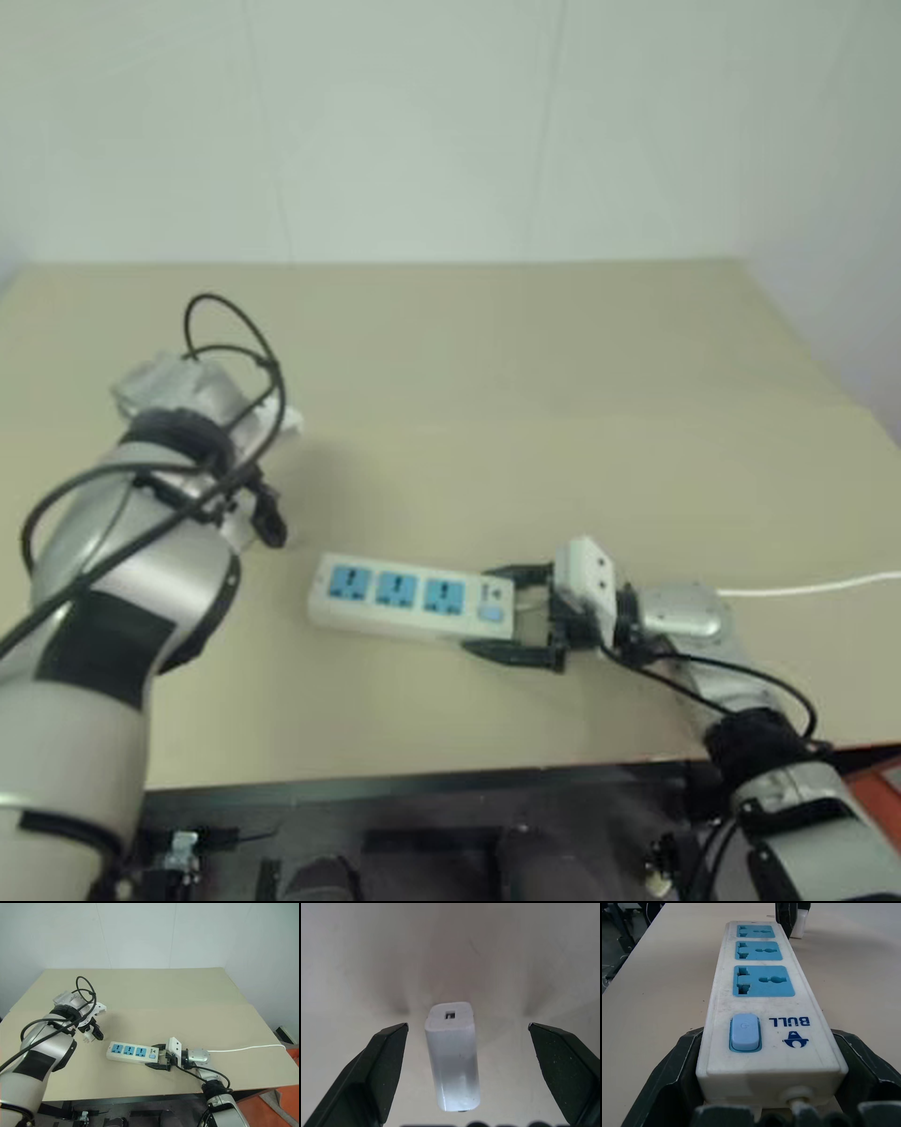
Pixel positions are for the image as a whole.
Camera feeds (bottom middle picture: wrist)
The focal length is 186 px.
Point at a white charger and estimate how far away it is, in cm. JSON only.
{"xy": [453, 1059], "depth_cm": 9.5}
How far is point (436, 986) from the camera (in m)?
0.109
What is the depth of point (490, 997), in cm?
11.1
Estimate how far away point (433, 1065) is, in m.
0.099
